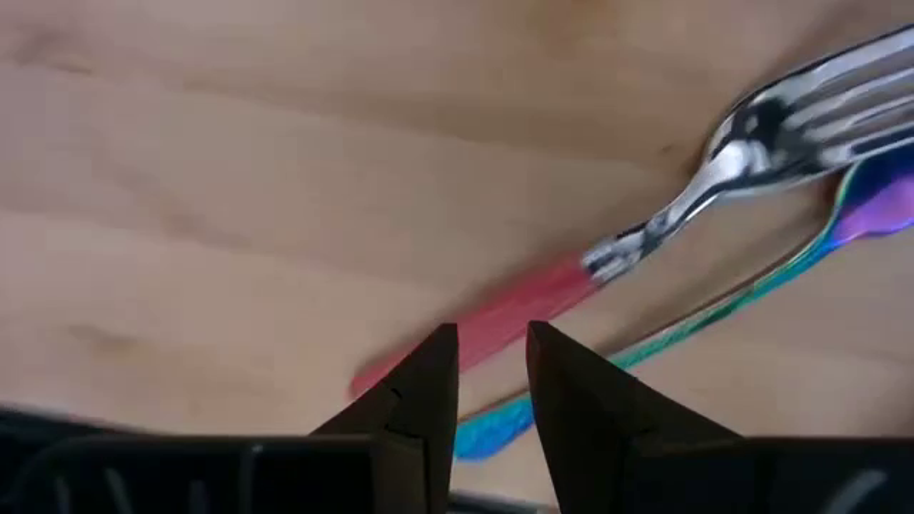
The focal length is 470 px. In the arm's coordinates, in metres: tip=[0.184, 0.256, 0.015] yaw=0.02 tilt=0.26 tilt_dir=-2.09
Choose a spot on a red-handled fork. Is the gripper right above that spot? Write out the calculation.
Red-handled fork: at (600, 264)
Spot straight below the gripper: (503, 274)
Gap right in the picture ≈ 0.026 m
Gap up in the picture ≈ 0.005 m
Picture right, in the arm's axes = (cos(yaw), sin(yaw)) = (cos(0.02), sin(0.02)) = (1.000, 0.020)
Picture up, in the arm's axes = (-sin(yaw), cos(yaw)) = (-0.020, 1.000)
Move = gap right × picture right + gap up × picture up = 0.026 × (1.000, 0.020) + 0.005 × (-0.020, 1.000) = (0.026, 0.006) m
Target = tip + move = (0.184, 0.256) + (0.026, 0.006) = (0.210, 0.262) m
Distance to move = √(0.026² + 0.006²) = 0.027 m
Lined up (within 0.02 m)? 0.027 ≥ 0.02, so no
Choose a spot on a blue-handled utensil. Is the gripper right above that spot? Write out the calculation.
Blue-handled utensil: at (716, 309)
Spot straight below the gripper: (503, 274)
Gap right in the picture ≈ 0.059 m
Gap up in the picture ≈ -0.007 m
Picture right, in the arm's axes = (cos(yaw), sin(yaw)) = (cos(0.02), sin(0.02)) = (1.000, 0.020)
Picture up, in the arm's axes = (-sin(yaw), cos(yaw)) = (-0.020, 1.000)
Move = gap right × picture right + gap up × picture up = 0.059 × (1.000, 0.020) + (-0.007) × (-0.020, 1.000) = (0.059, -0.006) m
Target = tip + move = (0.184, 0.256) + (0.059, -0.006) = (0.243, 0.250) m
Distance to move = √(0.059² + (-0.006)²) = 0.059 m
Lined up (within 0.02 m)? 0.059 ≥ 0.02, so no
